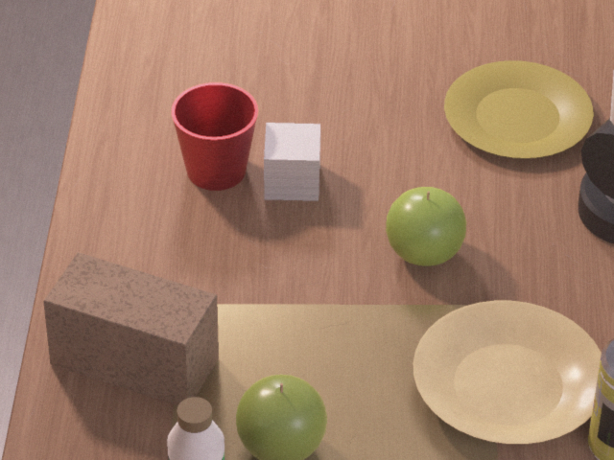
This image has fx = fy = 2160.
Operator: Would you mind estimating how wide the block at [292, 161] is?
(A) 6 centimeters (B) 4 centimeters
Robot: (A)
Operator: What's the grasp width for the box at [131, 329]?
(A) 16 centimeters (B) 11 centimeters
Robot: (B)
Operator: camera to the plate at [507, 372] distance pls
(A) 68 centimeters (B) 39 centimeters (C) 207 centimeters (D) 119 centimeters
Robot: (C)
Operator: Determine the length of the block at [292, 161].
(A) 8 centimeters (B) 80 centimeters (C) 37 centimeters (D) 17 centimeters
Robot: (A)
